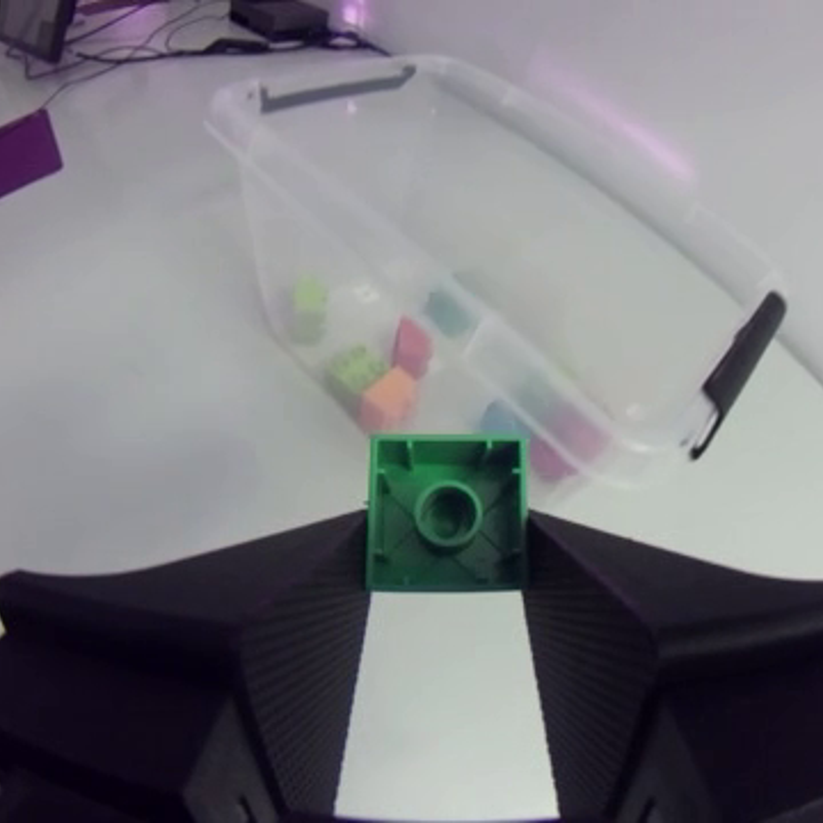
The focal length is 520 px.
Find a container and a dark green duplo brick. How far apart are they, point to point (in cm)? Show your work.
Container: at (508, 284), depth ≈ 37.0 cm
Dark green duplo brick: at (437, 492), depth ≈ 9.9 cm
Offset across the image ≈ 10.2 cm
Depth offset = 37.0 - 9.9 = 27.1 cm
Total distance = √(offset across the image² + depth offset²) = √(10.2² + 27.1²) = 29.0 cm
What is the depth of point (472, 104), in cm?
32.2
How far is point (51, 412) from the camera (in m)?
0.28
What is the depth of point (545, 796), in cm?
21.1
